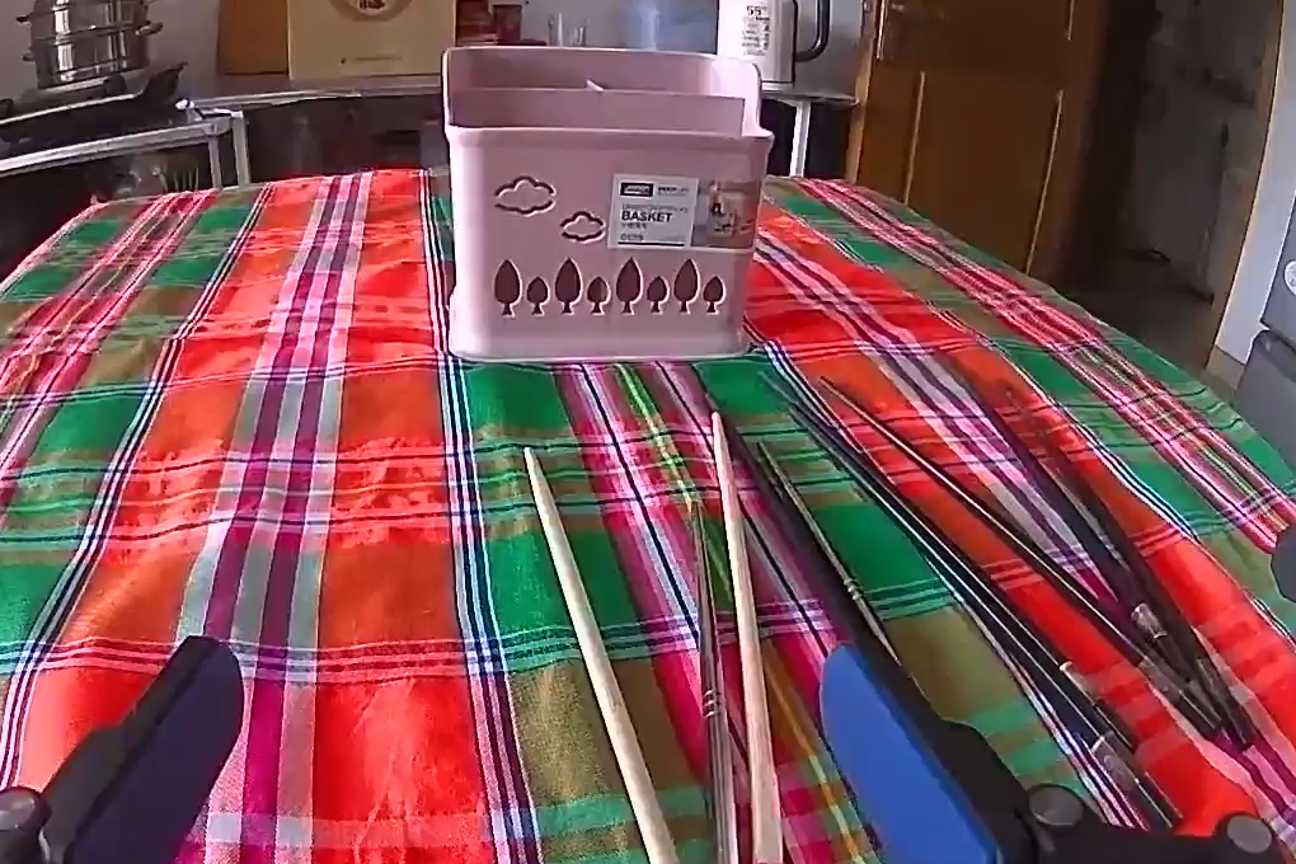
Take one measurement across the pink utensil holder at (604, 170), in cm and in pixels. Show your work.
Actual size ≈ 13.8 cm
Edges: (452, 203), (759, 203)
Size in pixels = 759 - 452 = 307 px
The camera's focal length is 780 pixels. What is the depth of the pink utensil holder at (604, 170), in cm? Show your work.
Depth = focal length × actual size / size in pixels = 780 × 13.8 / 307 = 35.1 cm
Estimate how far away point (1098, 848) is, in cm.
5.5
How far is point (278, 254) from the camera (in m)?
0.49
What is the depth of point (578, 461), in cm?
29.3
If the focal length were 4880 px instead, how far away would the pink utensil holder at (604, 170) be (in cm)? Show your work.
Depth = focal length × actual size / size in pixels = 4880 × 13.8 / 307 = 219.4 cm
